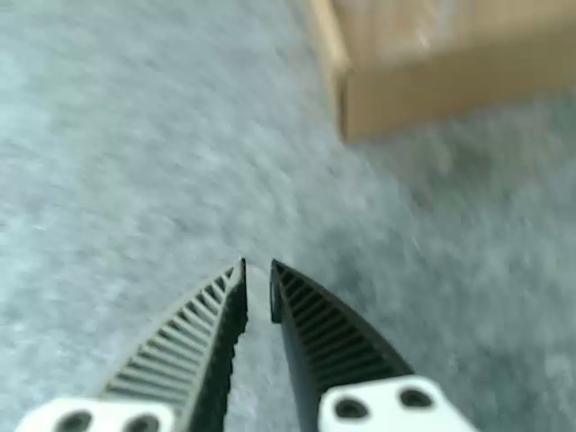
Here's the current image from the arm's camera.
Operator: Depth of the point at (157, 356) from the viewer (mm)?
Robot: Approximately 89 mm.
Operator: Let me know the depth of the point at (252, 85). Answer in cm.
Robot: 18.0 cm, roughly.
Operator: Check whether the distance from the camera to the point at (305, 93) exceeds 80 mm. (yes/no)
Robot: Yes
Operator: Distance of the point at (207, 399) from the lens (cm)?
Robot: I'd estimate 8.5 cm.
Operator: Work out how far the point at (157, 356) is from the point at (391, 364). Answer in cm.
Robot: They're about 5.0 cm apart.
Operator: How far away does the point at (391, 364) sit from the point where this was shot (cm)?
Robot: About 8.6 cm from the camera.
